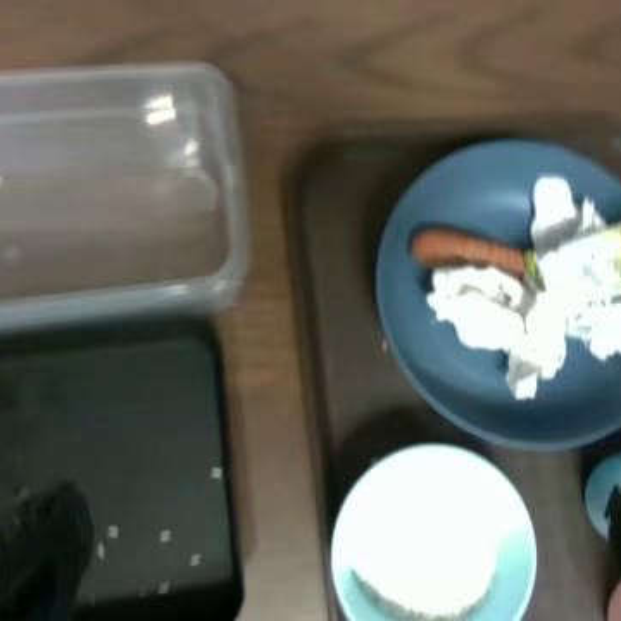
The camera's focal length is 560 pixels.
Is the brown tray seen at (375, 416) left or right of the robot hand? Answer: right
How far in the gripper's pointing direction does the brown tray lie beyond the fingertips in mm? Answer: 237
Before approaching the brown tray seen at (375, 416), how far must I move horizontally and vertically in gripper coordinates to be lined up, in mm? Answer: 18 to the right, 157 down
